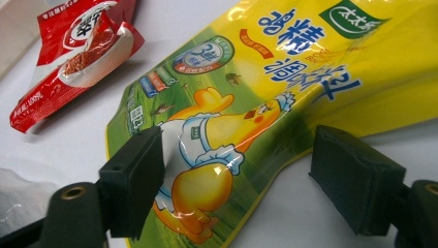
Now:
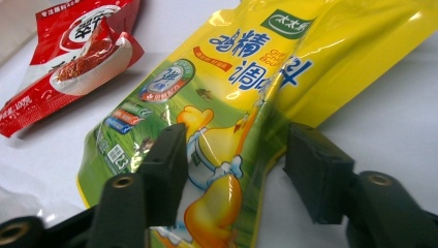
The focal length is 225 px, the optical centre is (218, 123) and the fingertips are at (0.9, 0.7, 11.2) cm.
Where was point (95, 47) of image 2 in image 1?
[98, 39]
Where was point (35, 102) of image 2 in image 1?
[46, 97]
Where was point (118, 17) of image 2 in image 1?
[116, 10]
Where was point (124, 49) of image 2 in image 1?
[125, 38]
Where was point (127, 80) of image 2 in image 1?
[132, 69]
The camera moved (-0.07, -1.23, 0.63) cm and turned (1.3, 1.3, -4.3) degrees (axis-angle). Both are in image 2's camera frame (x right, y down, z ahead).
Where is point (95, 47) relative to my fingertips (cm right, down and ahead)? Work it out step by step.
Same point in image 1: (98, 39)
Lens distortion: small
With the camera's turn undone = (98, 39) rotated by (-1.3, -1.3, 4.3) degrees = (99, 35)
Disparity in y = 35 − 47 = -12 px
Pixels from centre = 35 − 123 = -88 px
Depth = (focal length × move down − pixels from centre × move ahead) ÷ disparity = (225 × (-1.23) − (-88) × 0.63) ÷ (-12) = (-276.75 − (-55.44)) ÷ (-12) = -221.31 ÷ (-12) = 18.4 cm
Right of the camera = (x − centre x) × depth ÷ focal length = (95 − 218) × 18.4 ÷ 225 = -10.1 cm
Down from the camera = (y − centre y) × depth ÷ focal length = (47 − 123) × 18.4 ÷ 225 = -6.2 cm
Offset = (right, down, depth) − fingertips = (-10.1, -6.2, 18.4) − (0.9, 0.7, 11.2) = (-11.0, -6.9, 7.2) cm
Between the fingers? no
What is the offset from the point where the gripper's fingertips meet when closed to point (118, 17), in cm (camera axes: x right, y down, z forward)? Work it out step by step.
Same point in image 1: (116, 10)
Lens distortion: small
With the camera's turn undone = (116, 10) rotated by (-1.3, -1.3, 4.3) degrees = (120, 8)
Disparity in y = 8 − 17 = -9 px, too small to triangulate
Estimated depth ≈ 21.7 cm
Right of the camera ≈ -9.8 cm
Down from the camera ≈ -10.4 cm
Offset = (right, down, depth) − fingertips = (-9.8, -10.4, 21.7) − (0.9, 0.7, 11.2) = (-10.7, -11.1, 10.5) cm
Between the fingers? no
